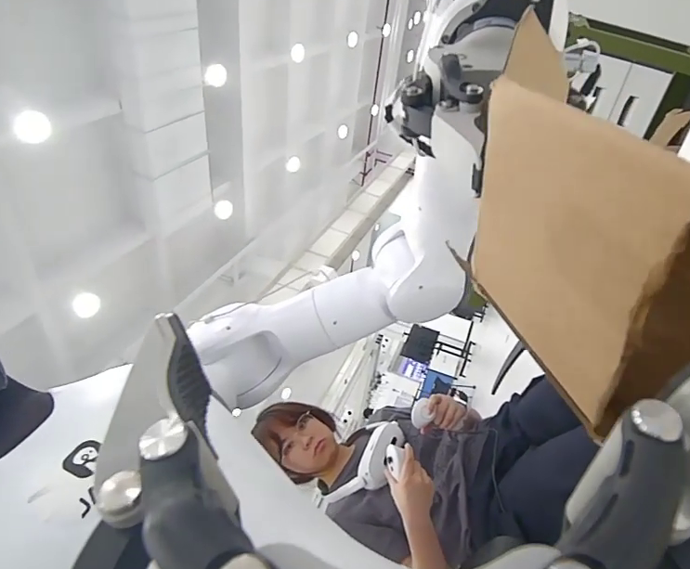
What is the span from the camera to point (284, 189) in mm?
6532

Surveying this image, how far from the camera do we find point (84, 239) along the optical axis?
15.228 ft

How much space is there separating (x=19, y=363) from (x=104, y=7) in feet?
10.87

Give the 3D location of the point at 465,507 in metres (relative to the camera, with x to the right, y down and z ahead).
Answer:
(0.236, 0.452, 0.866)

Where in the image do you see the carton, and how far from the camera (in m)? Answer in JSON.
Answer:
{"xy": [589, 252], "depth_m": 0.101}

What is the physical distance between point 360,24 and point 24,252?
16.918ft

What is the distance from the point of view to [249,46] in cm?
511.5

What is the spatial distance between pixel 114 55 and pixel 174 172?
3.979ft

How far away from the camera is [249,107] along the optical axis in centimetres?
544.5

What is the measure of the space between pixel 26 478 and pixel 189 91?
5303 mm

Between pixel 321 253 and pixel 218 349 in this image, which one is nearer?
pixel 218 349

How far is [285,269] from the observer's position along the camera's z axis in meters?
6.75

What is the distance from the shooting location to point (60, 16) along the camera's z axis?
12.599 feet

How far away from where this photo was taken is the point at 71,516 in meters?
0.37

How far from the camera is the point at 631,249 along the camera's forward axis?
0.09 m

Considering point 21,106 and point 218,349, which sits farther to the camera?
point 21,106

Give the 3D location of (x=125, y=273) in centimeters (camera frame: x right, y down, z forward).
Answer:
(-231.8, -13.9, 506.4)
